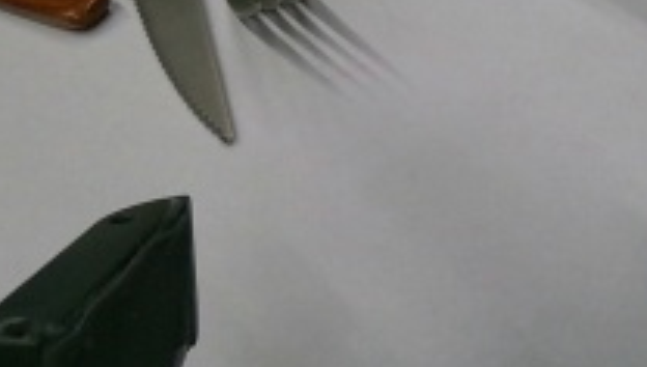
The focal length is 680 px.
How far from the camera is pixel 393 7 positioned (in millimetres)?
194

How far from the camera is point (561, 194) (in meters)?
0.149

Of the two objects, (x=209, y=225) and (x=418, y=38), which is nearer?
(x=209, y=225)

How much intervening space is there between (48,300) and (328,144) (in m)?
0.105

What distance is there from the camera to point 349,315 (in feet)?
0.454

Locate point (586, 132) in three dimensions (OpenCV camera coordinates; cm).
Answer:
(6.4, -1.2, 15.9)

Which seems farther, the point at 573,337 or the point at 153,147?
the point at 153,147

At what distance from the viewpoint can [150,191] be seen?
16.5 centimetres

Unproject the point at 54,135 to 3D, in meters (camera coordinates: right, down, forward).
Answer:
(-0.068, -0.012, 0.181)

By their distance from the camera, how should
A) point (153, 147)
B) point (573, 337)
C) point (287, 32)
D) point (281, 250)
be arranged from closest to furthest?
point (573, 337)
point (281, 250)
point (153, 147)
point (287, 32)

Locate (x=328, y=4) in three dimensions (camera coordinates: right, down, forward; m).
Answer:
(0.002, -0.052, 0.199)

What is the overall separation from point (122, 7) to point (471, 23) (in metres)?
0.104

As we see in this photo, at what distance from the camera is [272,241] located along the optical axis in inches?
5.98

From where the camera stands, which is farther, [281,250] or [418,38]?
[418,38]

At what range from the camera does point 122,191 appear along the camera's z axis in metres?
0.166

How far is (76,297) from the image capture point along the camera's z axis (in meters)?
0.068

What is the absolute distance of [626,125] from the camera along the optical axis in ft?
0.519

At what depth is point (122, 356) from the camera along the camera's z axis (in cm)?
7.2

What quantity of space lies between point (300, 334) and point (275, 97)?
0.067 meters

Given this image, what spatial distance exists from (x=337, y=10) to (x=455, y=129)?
5.6 cm

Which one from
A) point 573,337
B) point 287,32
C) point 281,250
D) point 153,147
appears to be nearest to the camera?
point 573,337

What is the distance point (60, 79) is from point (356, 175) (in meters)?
0.090

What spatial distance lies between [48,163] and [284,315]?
0.076 m
